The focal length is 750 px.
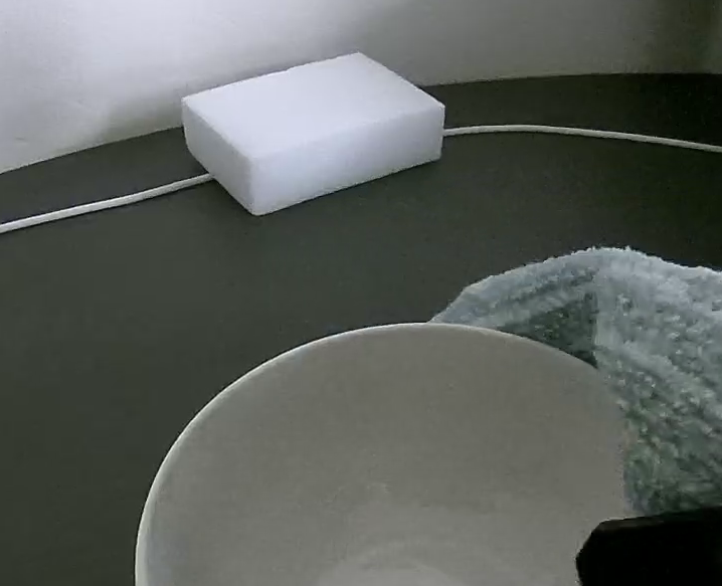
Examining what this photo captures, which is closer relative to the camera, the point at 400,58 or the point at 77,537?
the point at 77,537

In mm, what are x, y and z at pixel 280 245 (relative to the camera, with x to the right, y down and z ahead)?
(-32, -19, 300)

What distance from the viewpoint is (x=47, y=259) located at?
29.9cm

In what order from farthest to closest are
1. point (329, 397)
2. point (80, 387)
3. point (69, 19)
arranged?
point (69, 19)
point (80, 387)
point (329, 397)

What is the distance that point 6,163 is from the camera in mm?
363

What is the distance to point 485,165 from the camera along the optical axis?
354 millimetres

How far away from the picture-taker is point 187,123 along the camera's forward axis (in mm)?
348

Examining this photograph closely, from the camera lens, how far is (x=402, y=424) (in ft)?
0.547

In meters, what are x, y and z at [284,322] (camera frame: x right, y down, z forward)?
(-0.027, 0.010, 0.263)

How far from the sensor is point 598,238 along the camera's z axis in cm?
30.8

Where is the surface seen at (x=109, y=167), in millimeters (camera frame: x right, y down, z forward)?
(-123, -66, 360)

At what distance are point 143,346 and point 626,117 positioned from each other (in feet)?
0.998

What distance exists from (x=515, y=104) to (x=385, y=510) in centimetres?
30.2

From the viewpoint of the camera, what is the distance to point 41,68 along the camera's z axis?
341 mm

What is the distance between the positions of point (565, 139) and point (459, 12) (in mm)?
94

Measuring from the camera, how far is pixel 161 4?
0.346m

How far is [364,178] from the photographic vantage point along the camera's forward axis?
13.28 inches

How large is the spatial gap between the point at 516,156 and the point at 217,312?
177 mm

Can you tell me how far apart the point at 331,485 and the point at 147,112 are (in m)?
0.279

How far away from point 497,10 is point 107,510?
0.347 metres

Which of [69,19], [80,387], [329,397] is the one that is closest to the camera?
[329,397]

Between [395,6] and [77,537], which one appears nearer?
[77,537]

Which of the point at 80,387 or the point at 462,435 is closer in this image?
the point at 462,435
